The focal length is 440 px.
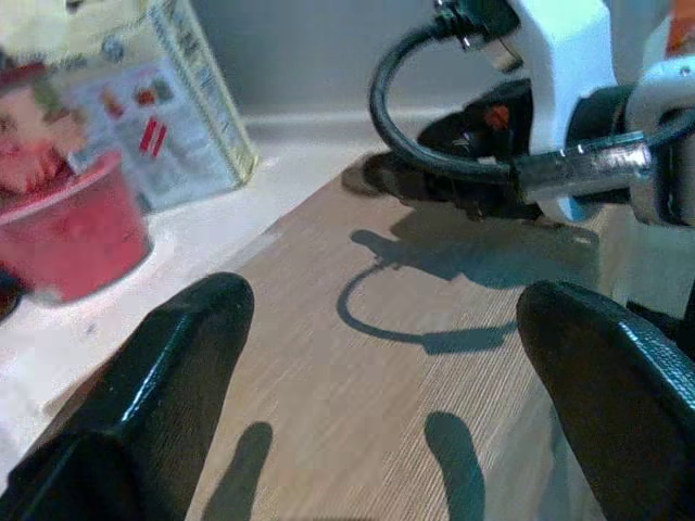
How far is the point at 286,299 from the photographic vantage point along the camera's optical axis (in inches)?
11.01

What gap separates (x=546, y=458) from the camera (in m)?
0.168

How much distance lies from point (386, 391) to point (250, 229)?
218mm

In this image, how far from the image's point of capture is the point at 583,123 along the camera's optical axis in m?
0.152

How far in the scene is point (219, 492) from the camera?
18.2cm

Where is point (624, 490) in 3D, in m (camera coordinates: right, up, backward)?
(0.043, -0.037, -0.068)

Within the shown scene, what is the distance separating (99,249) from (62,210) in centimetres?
4.1

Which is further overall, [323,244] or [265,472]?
[323,244]

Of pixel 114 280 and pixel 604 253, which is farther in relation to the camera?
pixel 114 280

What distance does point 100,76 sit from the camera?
374 millimetres

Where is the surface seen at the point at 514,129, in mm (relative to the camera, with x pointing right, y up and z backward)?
(59, 47, -162)

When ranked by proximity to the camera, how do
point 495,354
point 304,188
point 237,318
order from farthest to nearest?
point 304,188 > point 495,354 > point 237,318

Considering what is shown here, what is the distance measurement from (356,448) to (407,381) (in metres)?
0.039

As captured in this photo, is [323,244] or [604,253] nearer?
[604,253]

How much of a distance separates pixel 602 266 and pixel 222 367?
0.231 meters

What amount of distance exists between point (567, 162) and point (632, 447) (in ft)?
0.222

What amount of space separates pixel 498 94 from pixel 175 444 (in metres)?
0.157

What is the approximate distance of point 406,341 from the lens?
22.6cm

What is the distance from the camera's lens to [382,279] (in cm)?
27.0

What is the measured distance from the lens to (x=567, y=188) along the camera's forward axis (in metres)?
0.109

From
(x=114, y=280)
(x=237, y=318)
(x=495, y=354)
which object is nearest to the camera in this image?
(x=237, y=318)

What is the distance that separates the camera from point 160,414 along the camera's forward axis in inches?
2.43

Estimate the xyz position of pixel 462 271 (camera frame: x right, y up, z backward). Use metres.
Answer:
(0.064, -0.010, -0.259)
